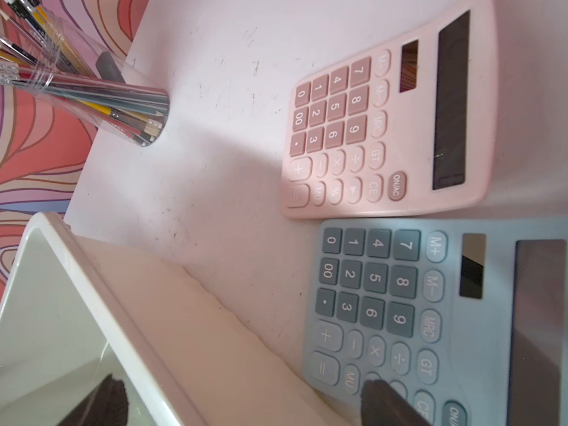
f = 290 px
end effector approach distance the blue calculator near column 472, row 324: 5.8 centimeters.
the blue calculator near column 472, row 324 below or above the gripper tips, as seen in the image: Above.
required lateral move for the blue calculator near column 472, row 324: Right.
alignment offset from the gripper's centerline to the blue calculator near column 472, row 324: Right 12.2 centimeters / down 2.3 centimeters.
